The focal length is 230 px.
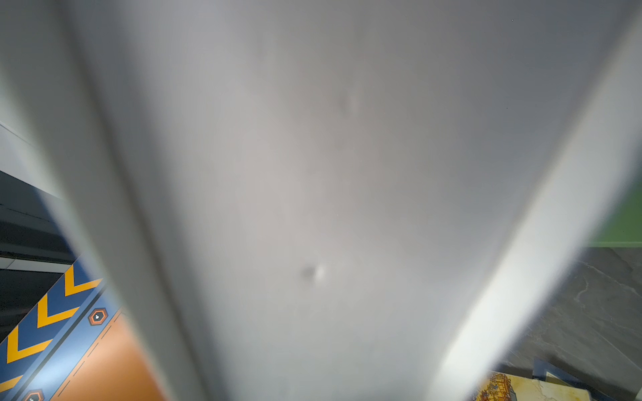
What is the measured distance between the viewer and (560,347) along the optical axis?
0.35 m

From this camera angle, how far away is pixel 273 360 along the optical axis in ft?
0.24

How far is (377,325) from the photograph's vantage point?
0.241 feet

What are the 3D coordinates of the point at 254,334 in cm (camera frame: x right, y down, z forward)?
(-1.9, 4.2, 7.2)

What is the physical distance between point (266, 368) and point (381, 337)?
1.60 inches

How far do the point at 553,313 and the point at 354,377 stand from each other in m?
0.51

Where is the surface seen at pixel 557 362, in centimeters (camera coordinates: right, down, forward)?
(37.5, 24.2, 34.6)

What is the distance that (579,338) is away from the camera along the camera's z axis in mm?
339

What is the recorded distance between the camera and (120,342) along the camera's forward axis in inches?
25.72

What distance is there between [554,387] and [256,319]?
47.4 centimetres

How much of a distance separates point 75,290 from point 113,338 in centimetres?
17.2

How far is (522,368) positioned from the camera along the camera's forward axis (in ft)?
1.24

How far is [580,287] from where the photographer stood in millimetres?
365

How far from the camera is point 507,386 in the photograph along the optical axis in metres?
0.36

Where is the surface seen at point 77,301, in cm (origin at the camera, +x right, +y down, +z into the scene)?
(-68.5, 29.0, 65.2)

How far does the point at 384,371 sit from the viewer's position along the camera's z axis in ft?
0.21
